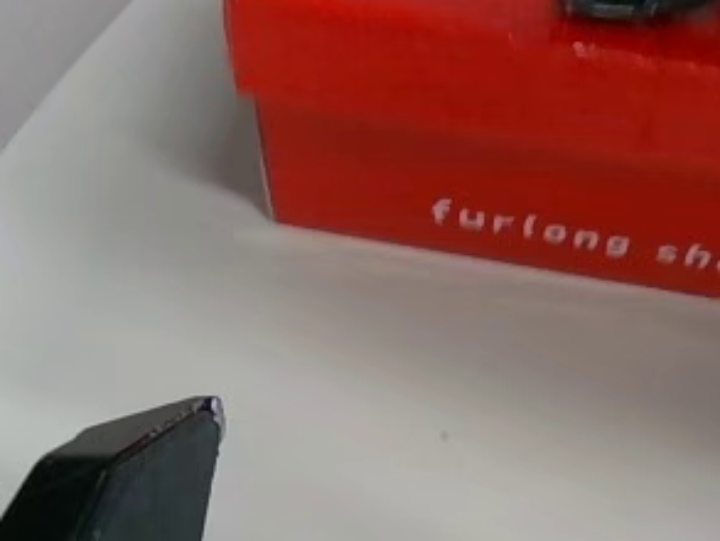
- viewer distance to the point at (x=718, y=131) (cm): 22
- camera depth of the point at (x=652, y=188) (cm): 24
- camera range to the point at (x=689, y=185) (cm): 24
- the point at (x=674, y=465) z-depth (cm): 24
